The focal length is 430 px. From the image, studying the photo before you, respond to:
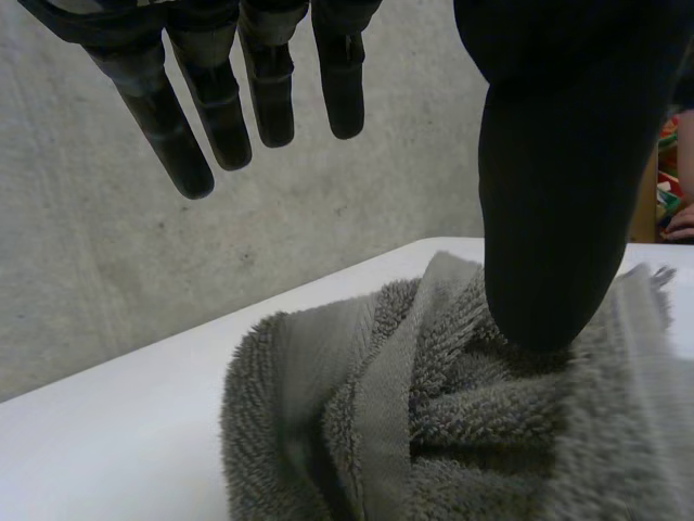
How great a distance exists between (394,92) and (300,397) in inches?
31.48

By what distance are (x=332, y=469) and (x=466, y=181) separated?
0.96m

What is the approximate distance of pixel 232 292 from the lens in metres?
0.65

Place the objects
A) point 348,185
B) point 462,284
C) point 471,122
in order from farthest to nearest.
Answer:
point 471,122 → point 348,185 → point 462,284

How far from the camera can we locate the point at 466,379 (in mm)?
154

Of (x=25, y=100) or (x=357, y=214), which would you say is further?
(x=357, y=214)

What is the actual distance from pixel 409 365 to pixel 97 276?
51.3cm

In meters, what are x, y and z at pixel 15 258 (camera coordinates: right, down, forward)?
(-0.373, -0.006, 0.473)

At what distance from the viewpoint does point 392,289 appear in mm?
166

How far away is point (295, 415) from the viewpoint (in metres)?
0.15

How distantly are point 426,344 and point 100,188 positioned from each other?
1.693ft

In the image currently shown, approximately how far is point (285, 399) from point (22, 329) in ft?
1.58

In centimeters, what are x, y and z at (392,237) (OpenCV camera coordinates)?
(9.0, -5.5, 87.0)

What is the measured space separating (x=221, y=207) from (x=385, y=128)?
1.245 ft

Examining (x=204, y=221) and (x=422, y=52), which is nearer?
(x=204, y=221)

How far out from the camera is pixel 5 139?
46.0cm

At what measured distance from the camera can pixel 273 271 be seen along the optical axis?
0.69 m

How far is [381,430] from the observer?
0.451ft

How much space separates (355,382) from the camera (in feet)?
0.48

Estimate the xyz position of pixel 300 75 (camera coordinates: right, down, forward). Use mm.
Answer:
(-78, -312, 702)

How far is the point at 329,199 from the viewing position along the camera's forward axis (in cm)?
75.8

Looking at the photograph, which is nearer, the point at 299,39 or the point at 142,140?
the point at 142,140

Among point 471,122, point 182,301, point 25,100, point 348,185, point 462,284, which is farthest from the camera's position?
point 471,122
